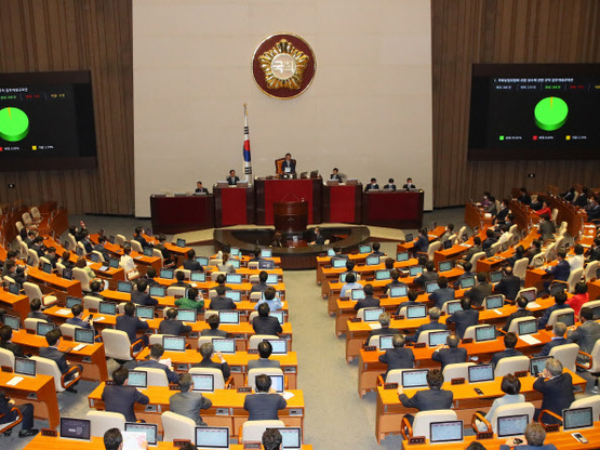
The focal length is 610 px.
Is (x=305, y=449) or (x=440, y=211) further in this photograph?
(x=440, y=211)

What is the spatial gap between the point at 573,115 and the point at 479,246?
34.5 ft

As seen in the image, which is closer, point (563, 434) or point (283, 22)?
point (563, 434)

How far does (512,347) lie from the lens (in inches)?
328

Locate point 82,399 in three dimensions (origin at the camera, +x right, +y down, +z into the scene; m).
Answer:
(-3.37, 2.71, 9.42)

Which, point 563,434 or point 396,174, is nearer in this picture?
point 563,434

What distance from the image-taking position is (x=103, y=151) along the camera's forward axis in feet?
72.8

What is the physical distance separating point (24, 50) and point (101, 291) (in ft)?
42.6

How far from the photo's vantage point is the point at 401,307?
10.5 metres

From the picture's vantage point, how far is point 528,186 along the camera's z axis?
2382 cm

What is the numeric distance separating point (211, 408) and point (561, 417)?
421 centimetres

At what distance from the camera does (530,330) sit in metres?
9.54

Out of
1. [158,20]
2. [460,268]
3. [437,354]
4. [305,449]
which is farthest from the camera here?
[158,20]

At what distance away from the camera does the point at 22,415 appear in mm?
7968

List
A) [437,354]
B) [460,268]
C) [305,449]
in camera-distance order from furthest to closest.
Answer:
[460,268], [437,354], [305,449]

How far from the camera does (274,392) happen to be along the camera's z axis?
7474 mm

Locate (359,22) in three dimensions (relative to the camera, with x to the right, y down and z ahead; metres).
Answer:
(2.01, -6.88, 20.91)

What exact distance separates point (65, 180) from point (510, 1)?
17.4 m

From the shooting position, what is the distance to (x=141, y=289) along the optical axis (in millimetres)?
11228

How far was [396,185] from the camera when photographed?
72.8 feet

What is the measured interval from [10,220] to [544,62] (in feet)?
62.5

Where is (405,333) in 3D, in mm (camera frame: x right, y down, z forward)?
(1767, 1815, 10323)

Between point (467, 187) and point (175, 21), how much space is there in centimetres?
1222
